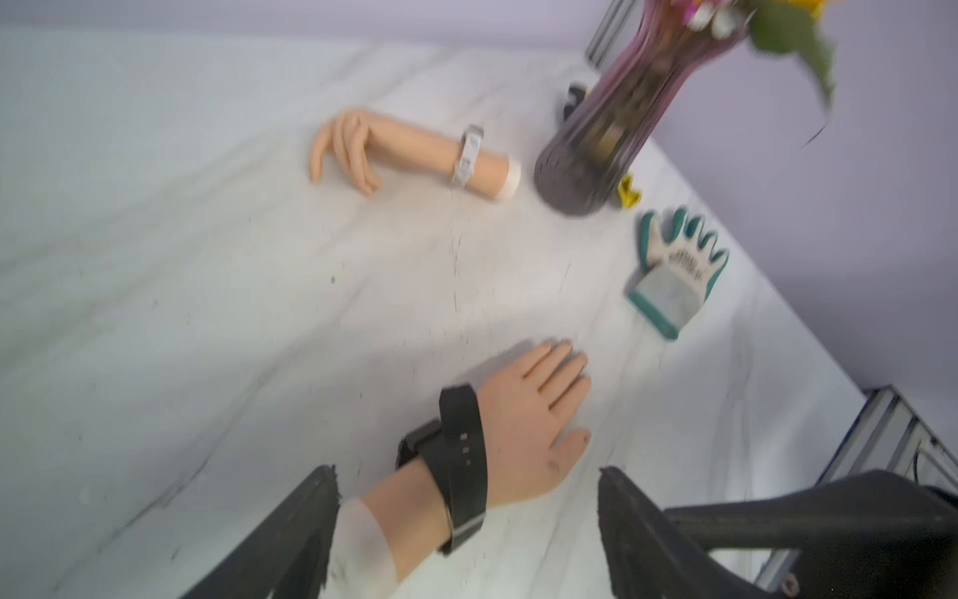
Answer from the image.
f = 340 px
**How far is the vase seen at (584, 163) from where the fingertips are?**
It's 38.1 cm.

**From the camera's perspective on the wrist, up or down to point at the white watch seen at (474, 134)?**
Up, as the camera sees it.

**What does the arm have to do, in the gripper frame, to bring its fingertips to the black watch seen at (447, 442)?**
Go 1.3 cm left, 5.9 cm down and 6.5 cm forward.

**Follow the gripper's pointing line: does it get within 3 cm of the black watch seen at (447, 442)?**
No.

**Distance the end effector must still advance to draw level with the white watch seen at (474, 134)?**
Roughly 30.5 cm.

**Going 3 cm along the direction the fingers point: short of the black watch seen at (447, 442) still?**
Yes.

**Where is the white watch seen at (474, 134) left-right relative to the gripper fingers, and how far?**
Best guess: 0.3 cm right.

